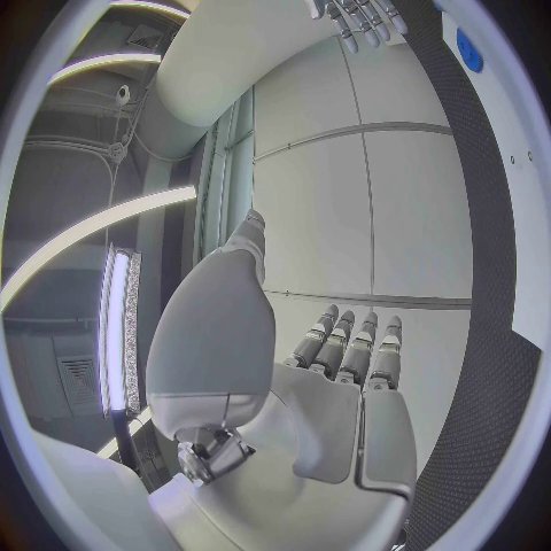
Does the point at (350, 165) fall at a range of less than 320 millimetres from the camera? nope
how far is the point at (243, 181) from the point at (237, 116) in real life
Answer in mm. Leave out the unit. 696
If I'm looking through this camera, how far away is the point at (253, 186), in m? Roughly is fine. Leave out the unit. 1.18
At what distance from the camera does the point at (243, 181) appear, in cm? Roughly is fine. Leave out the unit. 128
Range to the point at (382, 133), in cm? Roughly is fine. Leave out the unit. 64
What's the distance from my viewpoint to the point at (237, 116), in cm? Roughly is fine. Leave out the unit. 130
